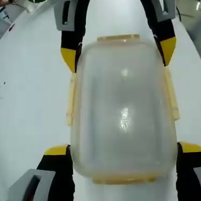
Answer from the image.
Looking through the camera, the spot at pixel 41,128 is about 209 mm away.
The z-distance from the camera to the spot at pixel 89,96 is 170 mm.
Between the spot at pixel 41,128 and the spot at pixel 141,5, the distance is 468 mm.
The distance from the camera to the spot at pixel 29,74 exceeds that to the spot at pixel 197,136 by 134 mm.
